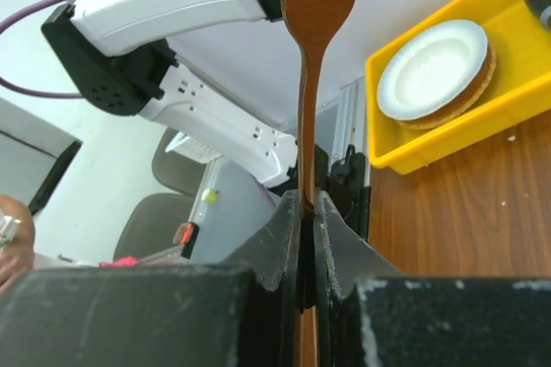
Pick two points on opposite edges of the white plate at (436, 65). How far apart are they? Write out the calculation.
Real size ~ 18.0 cm
Edges: (384, 113), (479, 26)
Apparent size = sqrt((479 - 384)**2 + (113 - 26)**2) = 129 px
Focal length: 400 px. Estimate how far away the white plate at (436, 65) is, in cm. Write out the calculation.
Distance = focal length * real size / apparent size = 400 * 18.0 / 129 = 55.8 cm
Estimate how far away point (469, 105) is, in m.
0.534
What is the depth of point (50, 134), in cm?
216.4
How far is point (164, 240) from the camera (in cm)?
127.5
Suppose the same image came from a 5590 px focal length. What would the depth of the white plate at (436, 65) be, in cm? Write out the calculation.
Distance = focal length * real size / apparent size = 5590 * 18.0 / 129 = 780.0 cm
